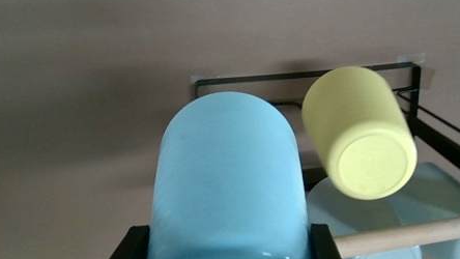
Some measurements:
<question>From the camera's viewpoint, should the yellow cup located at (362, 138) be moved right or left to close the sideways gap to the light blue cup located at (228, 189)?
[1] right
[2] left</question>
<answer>2</answer>
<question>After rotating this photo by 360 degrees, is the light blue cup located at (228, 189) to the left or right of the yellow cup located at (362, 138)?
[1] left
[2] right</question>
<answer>1</answer>
